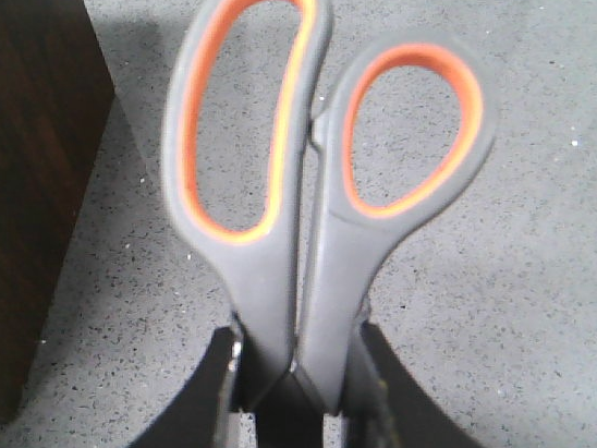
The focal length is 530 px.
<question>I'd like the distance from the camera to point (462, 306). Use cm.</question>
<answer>Approx. 32.7 cm</answer>
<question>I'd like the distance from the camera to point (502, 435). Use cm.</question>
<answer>Approx. 28.6 cm</answer>
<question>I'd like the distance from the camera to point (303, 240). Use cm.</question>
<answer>Approx. 35.3 cm</answer>
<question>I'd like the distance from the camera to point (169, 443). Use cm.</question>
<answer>Approx. 7.0 cm</answer>
